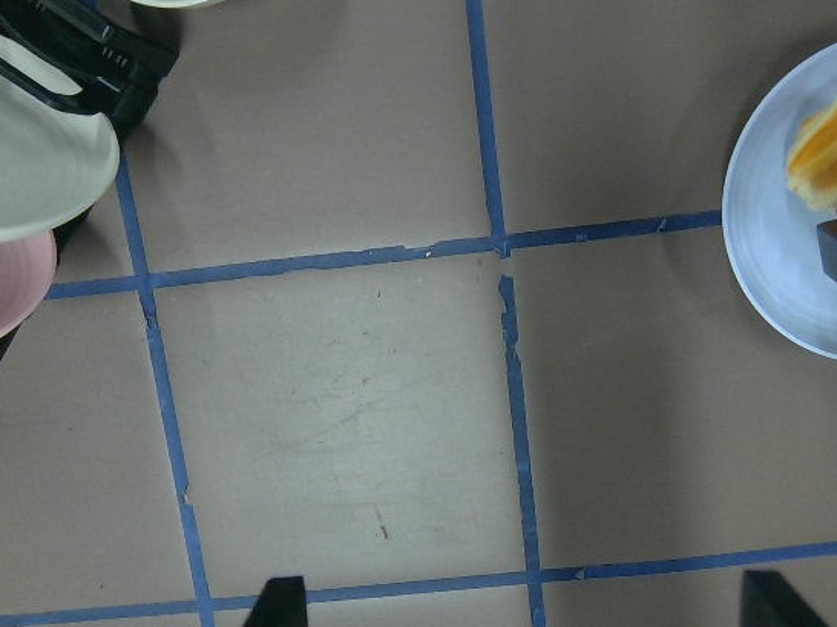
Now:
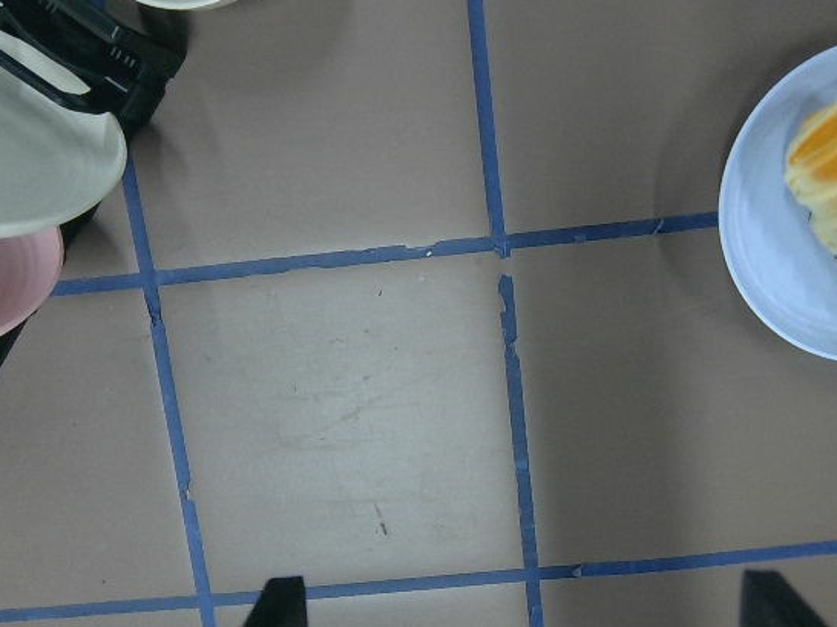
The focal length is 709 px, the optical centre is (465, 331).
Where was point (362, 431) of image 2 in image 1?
[361, 434]
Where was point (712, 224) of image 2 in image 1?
[715, 223]
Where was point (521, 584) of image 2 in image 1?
[523, 587]
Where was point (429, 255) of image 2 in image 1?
[429, 255]
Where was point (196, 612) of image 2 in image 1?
[196, 616]
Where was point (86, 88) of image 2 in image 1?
[77, 88]
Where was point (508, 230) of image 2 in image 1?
[508, 230]
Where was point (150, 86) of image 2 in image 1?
[143, 86]
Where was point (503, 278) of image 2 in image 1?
[503, 278]
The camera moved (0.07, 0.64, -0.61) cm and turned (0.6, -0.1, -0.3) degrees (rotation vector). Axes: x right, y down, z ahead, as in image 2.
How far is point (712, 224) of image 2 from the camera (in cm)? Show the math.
Match in image 1: (715, 223)
Lens distortion: small
Without the rotation = (715, 223) rotated by (-0.6, 0.1, 0.3) degrees = (717, 232)
Disparity in y = 232 - 224 = 8 px, too small to triangulate
Depth ≈ 47.0 cm
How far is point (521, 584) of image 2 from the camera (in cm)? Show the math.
Match in image 1: (523, 587)
Lens distortion: small
Without the rotation = (523, 587) rotated by (-0.6, 0.1, 0.3) degrees = (523, 596)
Disparity in y = 596 - 584 = 12 px
Pixels from centre = 596 - 331 = 265 px
Depth = (focal length · move down - pixels from centre · move ahead) / disparity = (709 · 0.64 - 265 · (-0.61)) / 12 = (453.76 - (-161.65)) / 12 = 615.41 / 12 = 51.3 cm
